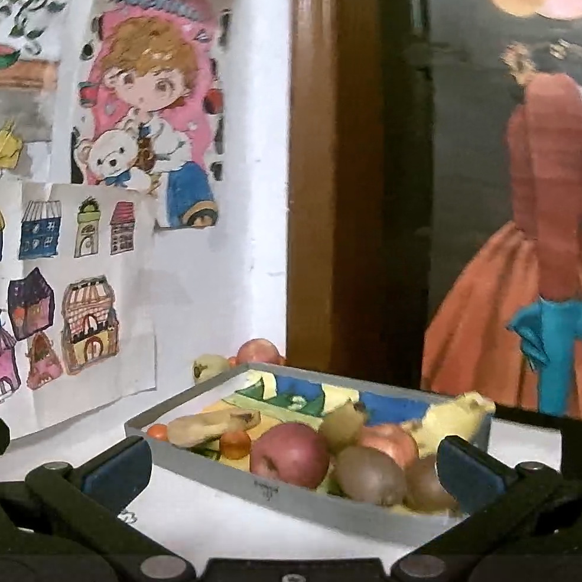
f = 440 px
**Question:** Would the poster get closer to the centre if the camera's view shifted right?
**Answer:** yes

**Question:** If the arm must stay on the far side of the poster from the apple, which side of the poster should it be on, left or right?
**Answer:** right

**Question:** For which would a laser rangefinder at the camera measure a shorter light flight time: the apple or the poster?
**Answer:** the apple

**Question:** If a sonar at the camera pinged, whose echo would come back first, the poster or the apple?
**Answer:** the apple

